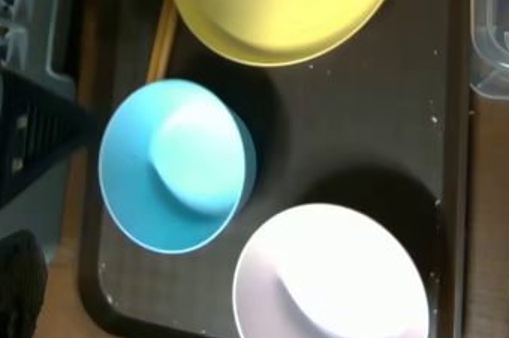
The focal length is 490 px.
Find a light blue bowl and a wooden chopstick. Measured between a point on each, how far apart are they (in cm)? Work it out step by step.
Light blue bowl: pixel (178, 157), depth: about 38.2 cm
Wooden chopstick: pixel (168, 9), depth: about 39.9 cm
Difference in the image plane: about 12.0 cm
Depth difference = 39.9 - 38.2 = 1.7 cm
Straight-line distance = sqrt(difference in the image plane^2 + depth difference^2) = sqrt(12.0^2 + 1.7^2) = 12.1 cm
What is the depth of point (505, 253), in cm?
29.5
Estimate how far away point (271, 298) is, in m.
0.321
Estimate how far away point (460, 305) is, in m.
0.298
